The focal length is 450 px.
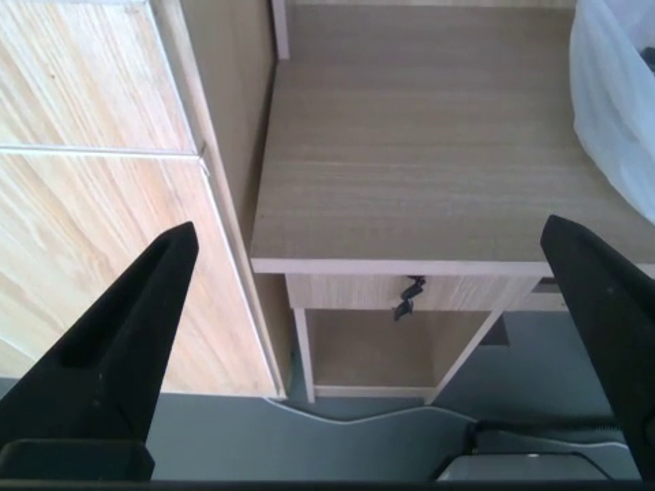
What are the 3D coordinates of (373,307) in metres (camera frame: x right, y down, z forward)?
(0.055, 0.076, 0.541)

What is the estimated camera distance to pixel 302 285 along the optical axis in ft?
1.703

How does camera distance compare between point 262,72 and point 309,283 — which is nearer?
point 309,283

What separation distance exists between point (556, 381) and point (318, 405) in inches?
23.05

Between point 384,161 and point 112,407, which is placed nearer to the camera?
point 112,407

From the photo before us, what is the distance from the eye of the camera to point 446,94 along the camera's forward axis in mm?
588

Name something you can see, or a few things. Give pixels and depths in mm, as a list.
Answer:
- bag (654, 150): 424 mm

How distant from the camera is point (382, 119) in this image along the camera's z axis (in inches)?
21.98

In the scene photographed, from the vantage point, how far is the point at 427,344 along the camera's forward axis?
102.2 centimetres

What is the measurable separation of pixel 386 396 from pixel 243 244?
69.7cm

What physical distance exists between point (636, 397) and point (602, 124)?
47.9 centimetres

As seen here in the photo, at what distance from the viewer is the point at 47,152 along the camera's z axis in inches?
14.64

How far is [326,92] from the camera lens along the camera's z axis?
586mm

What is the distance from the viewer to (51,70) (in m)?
0.307

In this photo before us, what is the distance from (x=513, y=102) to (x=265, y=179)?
1.110ft

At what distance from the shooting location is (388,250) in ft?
1.483

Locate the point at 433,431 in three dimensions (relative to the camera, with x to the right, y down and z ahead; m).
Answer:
(0.243, 0.429, 1.022)

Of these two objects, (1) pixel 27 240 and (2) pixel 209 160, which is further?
(1) pixel 27 240
